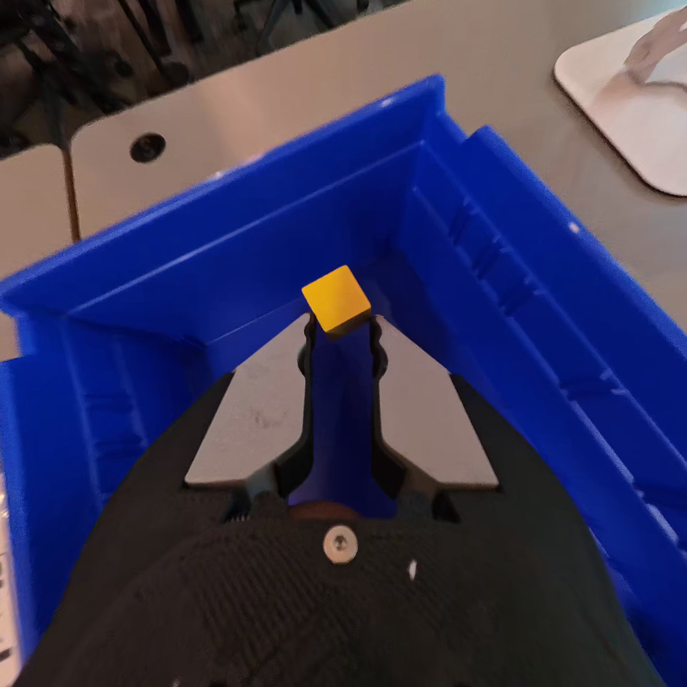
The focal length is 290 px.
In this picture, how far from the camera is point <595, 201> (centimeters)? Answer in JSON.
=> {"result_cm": 21.3}
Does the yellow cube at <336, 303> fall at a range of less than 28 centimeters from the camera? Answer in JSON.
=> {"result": true}
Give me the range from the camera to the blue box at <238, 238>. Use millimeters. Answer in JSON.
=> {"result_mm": 147}
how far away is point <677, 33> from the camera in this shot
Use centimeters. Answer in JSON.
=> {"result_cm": 19.6}
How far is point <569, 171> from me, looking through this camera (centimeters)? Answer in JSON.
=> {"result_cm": 22.2}
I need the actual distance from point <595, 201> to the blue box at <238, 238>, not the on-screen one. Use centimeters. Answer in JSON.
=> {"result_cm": 25.4}
